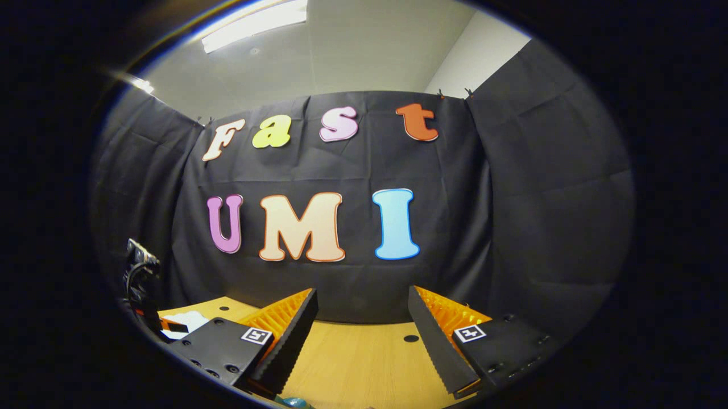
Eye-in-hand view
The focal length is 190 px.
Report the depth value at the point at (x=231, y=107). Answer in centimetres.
Roughly 198.9 centimetres
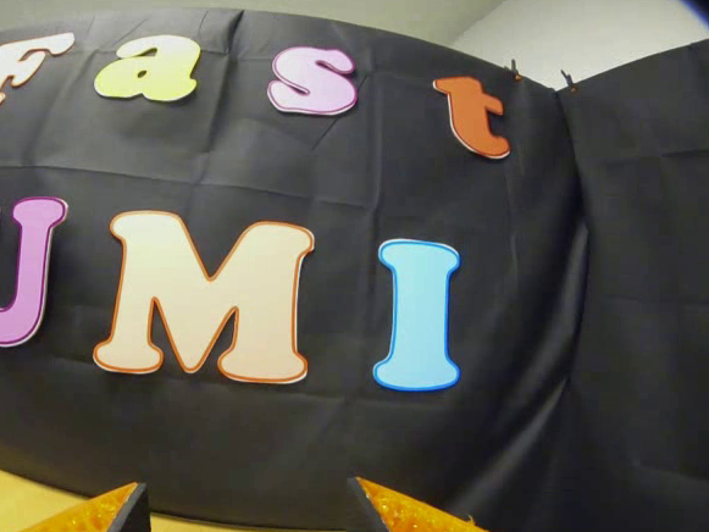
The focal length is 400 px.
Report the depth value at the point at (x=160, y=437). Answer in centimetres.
Roughly 54.6 centimetres
